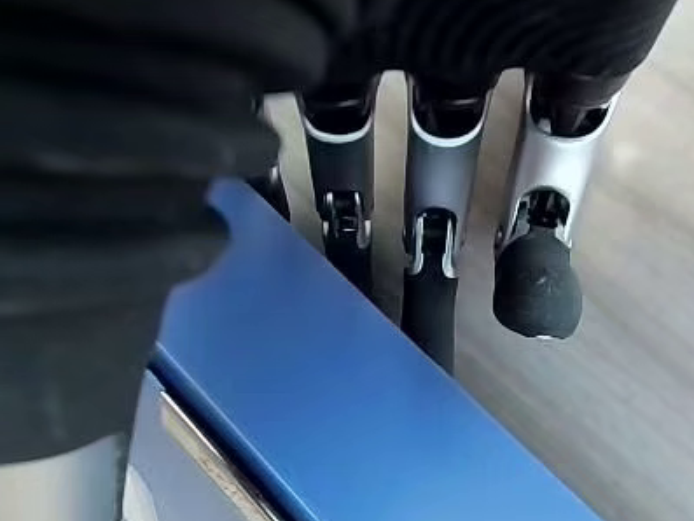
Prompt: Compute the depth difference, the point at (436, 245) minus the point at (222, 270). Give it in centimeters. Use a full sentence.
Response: The depth of the point at (436, 245) exceeds that of the point at (222, 270) by 2.5cm.

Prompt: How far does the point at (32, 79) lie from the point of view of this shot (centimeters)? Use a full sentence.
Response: The distance from the camera to the point at (32, 79) is 4.3cm.

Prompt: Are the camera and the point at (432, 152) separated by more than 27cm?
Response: no

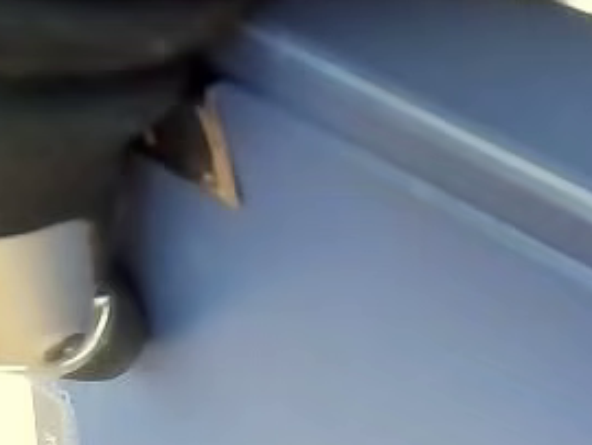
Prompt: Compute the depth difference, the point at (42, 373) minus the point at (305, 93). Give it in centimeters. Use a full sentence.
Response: The depth of the point at (42, 373) exceeds that of the point at (305, 93) by 2.4cm.

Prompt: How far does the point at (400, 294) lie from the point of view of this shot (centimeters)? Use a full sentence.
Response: The distance from the camera to the point at (400, 294) is 7.8cm.

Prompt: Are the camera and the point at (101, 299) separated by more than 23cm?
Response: no

